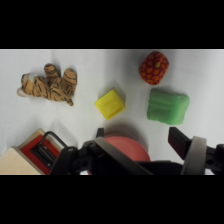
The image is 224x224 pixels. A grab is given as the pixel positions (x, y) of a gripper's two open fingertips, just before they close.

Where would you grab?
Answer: [[99, 111], [123, 94]]

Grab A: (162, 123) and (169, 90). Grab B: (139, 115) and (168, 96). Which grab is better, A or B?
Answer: A

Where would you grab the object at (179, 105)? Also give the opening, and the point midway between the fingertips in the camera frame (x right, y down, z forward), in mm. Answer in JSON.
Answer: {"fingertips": [[162, 123], [171, 90]], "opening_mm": 90, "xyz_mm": [140, -15, 311]}

